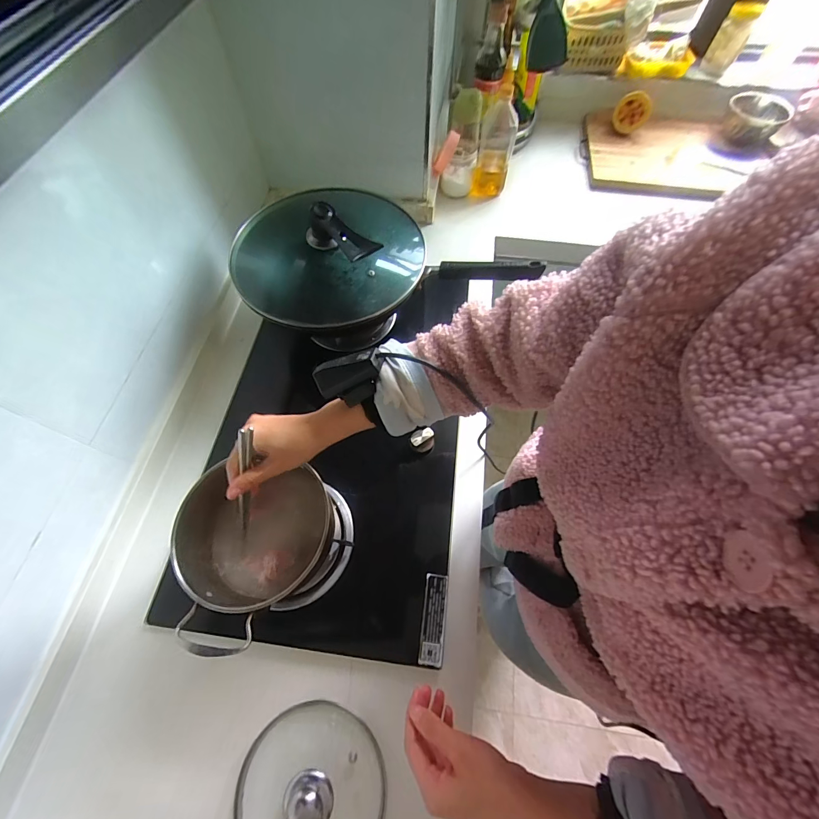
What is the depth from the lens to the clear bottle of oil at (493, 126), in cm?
86.6
